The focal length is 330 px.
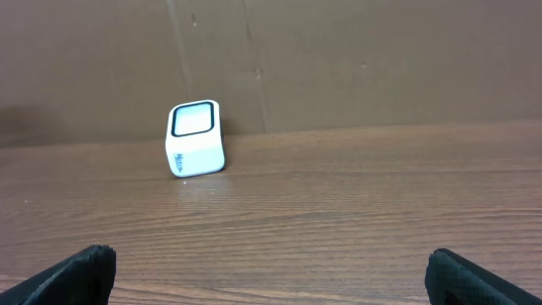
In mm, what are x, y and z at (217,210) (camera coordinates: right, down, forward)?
(-72, 78, 446)

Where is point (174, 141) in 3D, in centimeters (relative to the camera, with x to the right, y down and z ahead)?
(-15.2, -1.7, 51.4)

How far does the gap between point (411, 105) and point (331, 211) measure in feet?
0.991

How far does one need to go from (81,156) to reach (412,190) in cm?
63.8

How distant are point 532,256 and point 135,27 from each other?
0.680 m

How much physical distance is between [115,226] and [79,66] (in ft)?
1.353

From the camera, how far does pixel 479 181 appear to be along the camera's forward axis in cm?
42.1

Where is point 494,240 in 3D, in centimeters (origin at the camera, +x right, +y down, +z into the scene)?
(22.6, 9.0, 33.1)

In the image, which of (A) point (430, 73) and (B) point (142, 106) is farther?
(B) point (142, 106)

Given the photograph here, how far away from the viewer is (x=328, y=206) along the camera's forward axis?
41.9 centimetres

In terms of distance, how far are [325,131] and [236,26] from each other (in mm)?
252

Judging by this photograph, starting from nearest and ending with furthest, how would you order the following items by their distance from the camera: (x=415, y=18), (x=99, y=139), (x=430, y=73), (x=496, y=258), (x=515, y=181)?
(x=496, y=258) < (x=515, y=181) < (x=415, y=18) < (x=430, y=73) < (x=99, y=139)

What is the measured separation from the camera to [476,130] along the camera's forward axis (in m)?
0.540

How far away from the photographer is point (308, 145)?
578 mm

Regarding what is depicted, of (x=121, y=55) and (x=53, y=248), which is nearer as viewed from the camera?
(x=53, y=248)

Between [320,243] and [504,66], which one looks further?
[504,66]

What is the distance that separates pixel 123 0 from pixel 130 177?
326 mm

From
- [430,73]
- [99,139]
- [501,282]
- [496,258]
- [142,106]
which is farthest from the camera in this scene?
[99,139]

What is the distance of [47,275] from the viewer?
0.073 m

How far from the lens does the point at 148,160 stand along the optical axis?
0.620 m

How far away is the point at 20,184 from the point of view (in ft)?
1.987

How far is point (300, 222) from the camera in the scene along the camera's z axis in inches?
15.76

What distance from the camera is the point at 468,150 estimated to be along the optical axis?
0.489 m
